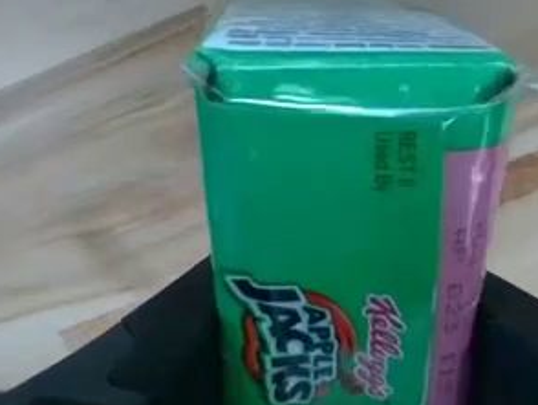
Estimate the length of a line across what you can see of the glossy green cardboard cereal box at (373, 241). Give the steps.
True span ≈ 3.4 cm
Edge pixels: (213, 241), (487, 241)
Span in pixels = 487 - 213 = 274 px
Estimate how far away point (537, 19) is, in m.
0.192
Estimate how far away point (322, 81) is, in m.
0.065
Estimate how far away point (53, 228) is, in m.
0.206
